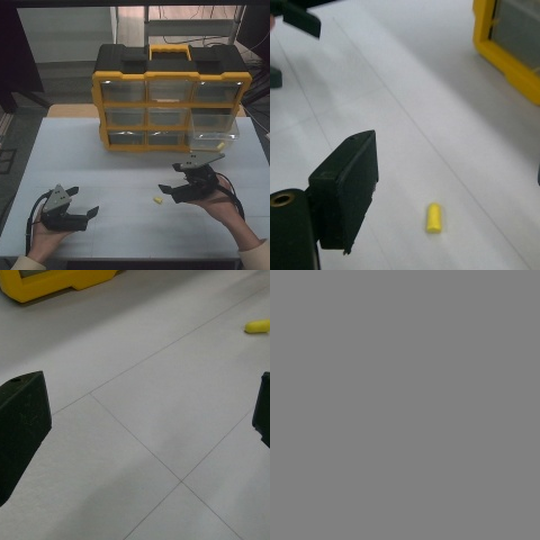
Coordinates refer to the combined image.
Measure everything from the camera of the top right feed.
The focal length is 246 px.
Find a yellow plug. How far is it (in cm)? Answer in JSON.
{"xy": [434, 218], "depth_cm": 20.6}
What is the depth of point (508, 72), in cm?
30.6
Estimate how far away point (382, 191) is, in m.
0.233
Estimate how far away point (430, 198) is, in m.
0.229
